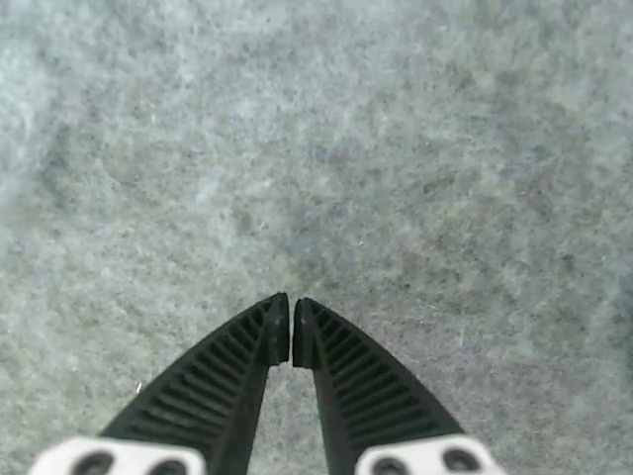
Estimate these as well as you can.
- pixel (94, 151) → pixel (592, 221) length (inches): 5.6
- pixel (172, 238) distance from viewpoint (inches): 5.1
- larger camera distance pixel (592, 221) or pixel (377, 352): pixel (592, 221)
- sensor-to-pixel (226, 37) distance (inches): 4.6
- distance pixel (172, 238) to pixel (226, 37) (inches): 2.2
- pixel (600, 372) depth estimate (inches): 5.5
